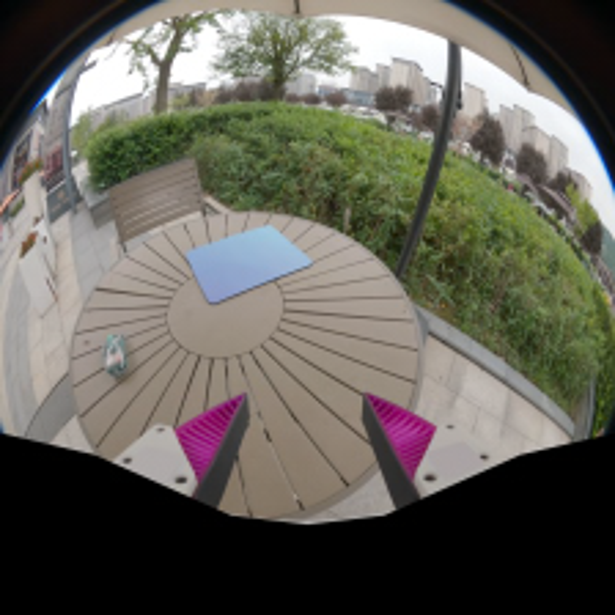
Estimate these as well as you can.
3D dist the round slatted wooden tabletop at [275, 344] to the small mouse at [116, 355] (cm): 30.5
depth reading for point [168, 190] (cm): 91.7
sensor-to-small mouse at [116, 355] distance (cm): 32.1
depth reading for the round slatted wooden tabletop at [275, 344] (cm): 41.5
the wooden bench at [152, 199] camera range (cm): 87.8
camera range to point [275, 322] (cm): 44.7
distance from camera to point [492, 396] (cm): 121.5
